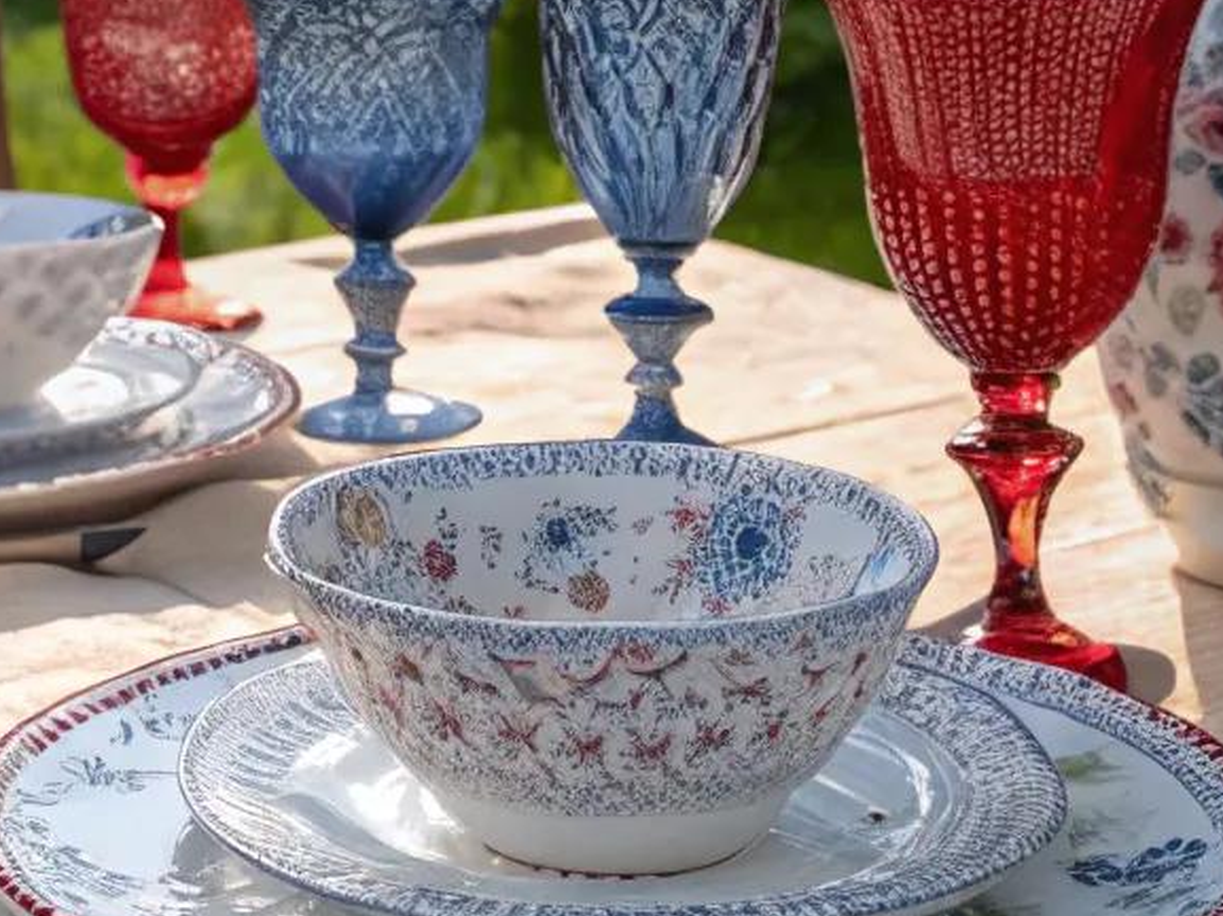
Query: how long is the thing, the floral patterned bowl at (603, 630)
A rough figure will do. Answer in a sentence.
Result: It's about 13 centimeters long.
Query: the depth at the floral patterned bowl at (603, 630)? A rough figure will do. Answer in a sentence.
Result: It's roughly 97 centimeters from the lens.
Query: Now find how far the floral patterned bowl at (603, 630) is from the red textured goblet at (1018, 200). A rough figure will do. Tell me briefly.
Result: Estimated: 22 centimeters.
